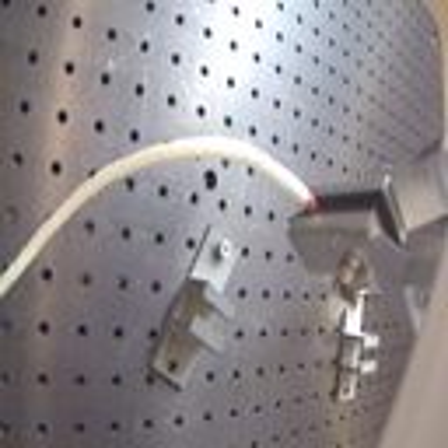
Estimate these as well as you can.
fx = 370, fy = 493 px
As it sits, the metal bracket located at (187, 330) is 28 millimetres tall.
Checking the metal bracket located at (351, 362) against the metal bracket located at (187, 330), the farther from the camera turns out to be the metal bracket located at (351, 362).
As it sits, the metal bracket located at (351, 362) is 29 millimetres tall.
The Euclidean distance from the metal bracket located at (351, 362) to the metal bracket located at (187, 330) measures 209 millimetres.
